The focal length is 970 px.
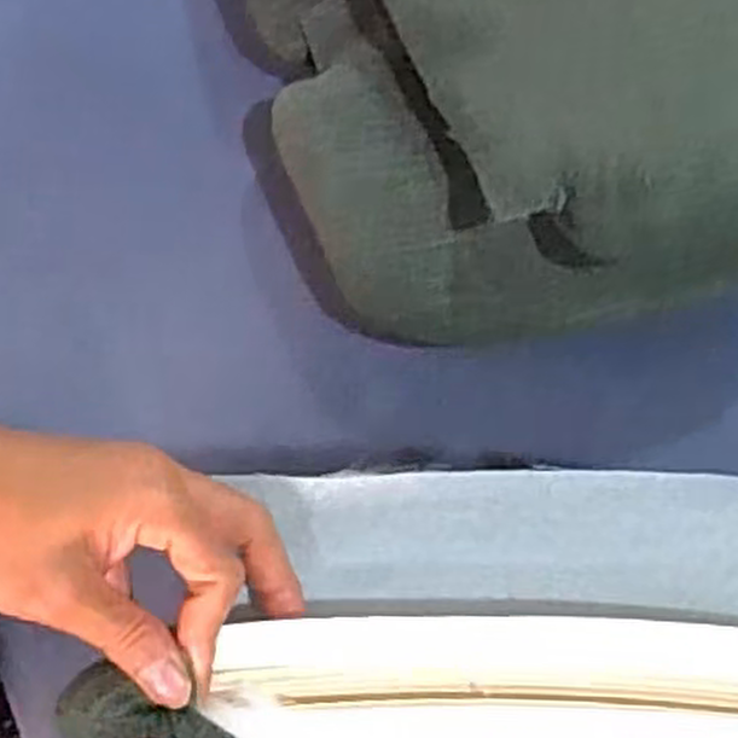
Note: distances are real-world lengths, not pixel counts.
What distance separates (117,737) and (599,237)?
382 millimetres

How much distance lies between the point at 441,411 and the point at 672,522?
232 millimetres

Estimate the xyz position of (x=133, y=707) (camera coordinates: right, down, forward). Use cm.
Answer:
(-8.5, 12.2, 34.0)

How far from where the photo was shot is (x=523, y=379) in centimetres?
63.7

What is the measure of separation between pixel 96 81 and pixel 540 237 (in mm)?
346

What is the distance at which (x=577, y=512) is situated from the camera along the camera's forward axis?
40.8 centimetres

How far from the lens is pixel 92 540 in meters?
0.324

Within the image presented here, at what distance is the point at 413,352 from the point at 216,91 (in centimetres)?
23.3

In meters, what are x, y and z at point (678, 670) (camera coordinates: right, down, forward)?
(0.105, 0.107, 0.373)

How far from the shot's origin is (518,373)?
0.637 metres

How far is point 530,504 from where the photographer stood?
40.4 centimetres

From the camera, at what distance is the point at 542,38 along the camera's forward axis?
0.596m

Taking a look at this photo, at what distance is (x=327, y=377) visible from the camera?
25.02 inches

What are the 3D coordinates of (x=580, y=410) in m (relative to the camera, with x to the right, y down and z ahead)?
(0.125, 0.026, 0.644)

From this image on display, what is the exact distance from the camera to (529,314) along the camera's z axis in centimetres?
59.9

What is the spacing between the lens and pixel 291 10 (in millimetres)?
652
